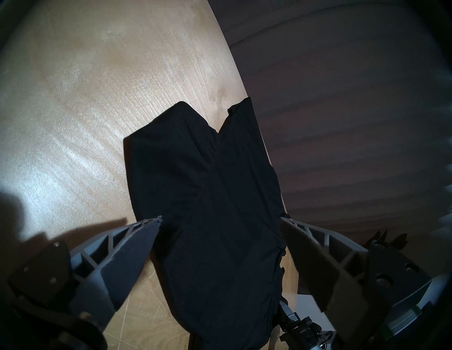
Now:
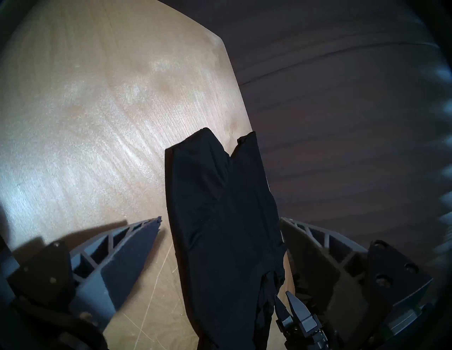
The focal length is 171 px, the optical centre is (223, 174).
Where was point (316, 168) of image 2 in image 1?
[320, 132]
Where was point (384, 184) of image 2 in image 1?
[391, 149]
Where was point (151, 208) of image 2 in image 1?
[111, 215]
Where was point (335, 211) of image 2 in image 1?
[339, 177]
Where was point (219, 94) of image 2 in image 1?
[200, 57]
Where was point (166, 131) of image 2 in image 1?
[124, 115]
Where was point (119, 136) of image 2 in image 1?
[55, 136]
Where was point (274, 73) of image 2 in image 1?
[271, 28]
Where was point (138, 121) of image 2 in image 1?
[80, 111]
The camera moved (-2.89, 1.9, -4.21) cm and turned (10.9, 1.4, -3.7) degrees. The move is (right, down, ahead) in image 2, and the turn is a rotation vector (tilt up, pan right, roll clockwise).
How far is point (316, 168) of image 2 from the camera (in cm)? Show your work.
In image 1: (320, 132)
Lens distortion: too large to triangulate
Depth by eye ≈ 109.8 cm
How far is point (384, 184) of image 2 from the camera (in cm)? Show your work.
In image 1: (391, 149)
Lens distortion: too large to triangulate
Depth by eye ≈ 97.4 cm
